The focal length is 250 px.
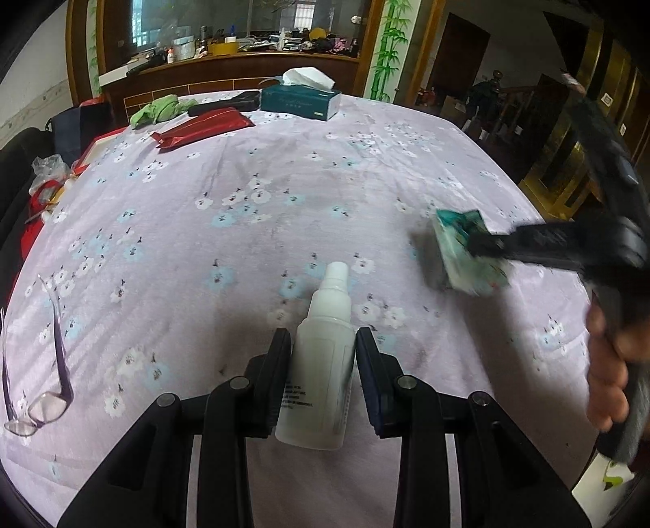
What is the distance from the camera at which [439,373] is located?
17.0cm

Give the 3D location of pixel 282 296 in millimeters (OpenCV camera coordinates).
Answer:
(-32, 20, 195)

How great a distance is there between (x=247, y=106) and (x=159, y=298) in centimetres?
42.9

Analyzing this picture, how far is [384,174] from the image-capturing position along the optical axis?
0.326 m

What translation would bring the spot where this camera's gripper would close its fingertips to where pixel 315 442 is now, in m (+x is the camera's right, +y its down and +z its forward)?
(-0.003, 0.035, -0.047)

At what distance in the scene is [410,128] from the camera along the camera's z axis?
48.3 cm

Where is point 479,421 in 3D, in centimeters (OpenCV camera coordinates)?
(4.4, 4.3, 5.1)

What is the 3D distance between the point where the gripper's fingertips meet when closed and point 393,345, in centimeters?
7.8

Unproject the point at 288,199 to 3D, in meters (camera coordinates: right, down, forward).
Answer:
(-0.039, -0.078, 0.264)

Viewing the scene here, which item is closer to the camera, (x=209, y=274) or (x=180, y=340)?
(x=180, y=340)

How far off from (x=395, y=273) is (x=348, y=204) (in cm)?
9.8

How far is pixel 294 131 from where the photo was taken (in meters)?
0.375

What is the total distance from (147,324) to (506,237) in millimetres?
270

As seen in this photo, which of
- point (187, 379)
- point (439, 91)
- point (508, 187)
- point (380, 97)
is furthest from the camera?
point (439, 91)

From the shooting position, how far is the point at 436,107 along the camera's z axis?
3.317 meters

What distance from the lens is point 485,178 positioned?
40.1 cm

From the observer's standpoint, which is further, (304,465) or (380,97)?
(380,97)

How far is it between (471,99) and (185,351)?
143.80 inches

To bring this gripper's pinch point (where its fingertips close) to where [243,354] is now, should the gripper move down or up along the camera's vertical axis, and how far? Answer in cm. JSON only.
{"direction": "down", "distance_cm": 2.5}

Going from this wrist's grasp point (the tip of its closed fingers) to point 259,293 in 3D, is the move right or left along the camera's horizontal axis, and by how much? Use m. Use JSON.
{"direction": "left", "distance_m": 0.051}

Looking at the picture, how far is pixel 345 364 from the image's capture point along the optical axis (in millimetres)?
104

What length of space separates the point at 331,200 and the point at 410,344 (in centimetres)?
17.4

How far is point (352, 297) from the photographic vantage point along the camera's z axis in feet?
0.666

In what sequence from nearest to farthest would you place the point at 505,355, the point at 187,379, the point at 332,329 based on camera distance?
the point at 332,329 → the point at 187,379 → the point at 505,355

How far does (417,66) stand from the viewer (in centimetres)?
78.2

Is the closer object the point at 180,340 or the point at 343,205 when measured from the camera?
the point at 180,340

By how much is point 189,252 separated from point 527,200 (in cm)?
61.0
